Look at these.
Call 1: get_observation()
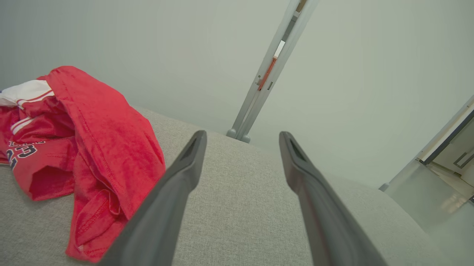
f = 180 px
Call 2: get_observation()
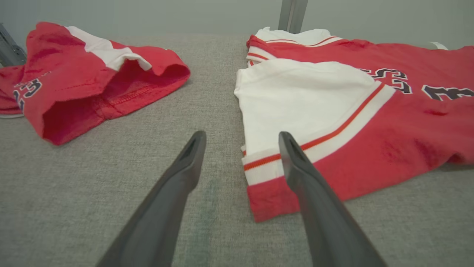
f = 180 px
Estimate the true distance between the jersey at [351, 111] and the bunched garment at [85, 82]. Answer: About 9.1 inches
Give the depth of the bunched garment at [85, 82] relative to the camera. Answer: About 6.1 inches
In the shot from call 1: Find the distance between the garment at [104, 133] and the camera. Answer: About 8.7 inches
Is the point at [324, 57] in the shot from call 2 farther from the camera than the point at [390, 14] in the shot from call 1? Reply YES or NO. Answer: NO
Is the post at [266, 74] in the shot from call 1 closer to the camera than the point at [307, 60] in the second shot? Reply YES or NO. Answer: NO
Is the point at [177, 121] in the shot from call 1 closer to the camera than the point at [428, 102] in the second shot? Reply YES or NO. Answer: NO
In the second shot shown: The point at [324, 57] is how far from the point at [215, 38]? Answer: About 7.1 inches
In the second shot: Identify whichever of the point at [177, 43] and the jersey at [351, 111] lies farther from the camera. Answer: The point at [177, 43]
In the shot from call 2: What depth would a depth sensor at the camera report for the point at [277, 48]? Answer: About 10.0 inches
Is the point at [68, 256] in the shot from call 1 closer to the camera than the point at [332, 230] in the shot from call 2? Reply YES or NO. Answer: NO
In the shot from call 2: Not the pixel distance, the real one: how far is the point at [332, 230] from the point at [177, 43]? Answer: About 12.5 inches
